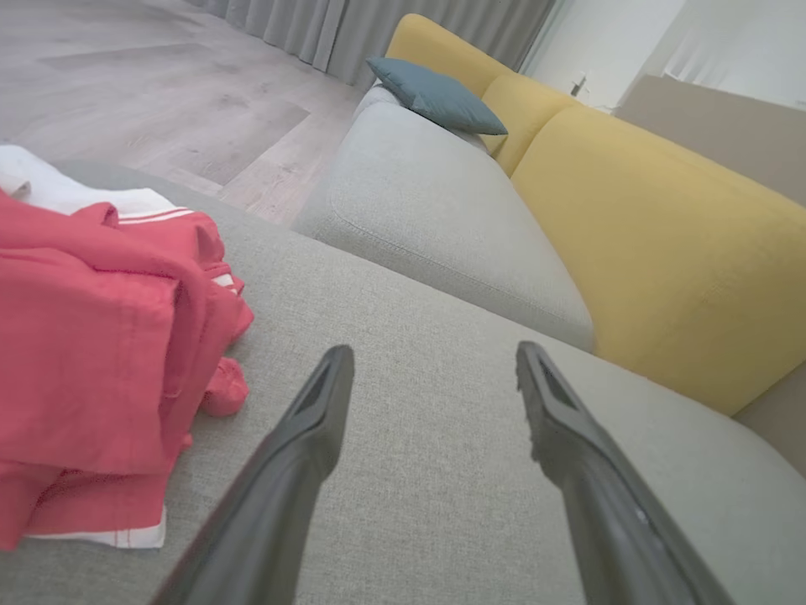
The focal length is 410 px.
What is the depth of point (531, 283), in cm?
72.0
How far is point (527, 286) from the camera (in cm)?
71.0
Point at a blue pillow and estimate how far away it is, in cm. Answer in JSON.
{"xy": [437, 97], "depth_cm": 155.4}
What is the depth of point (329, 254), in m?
0.45
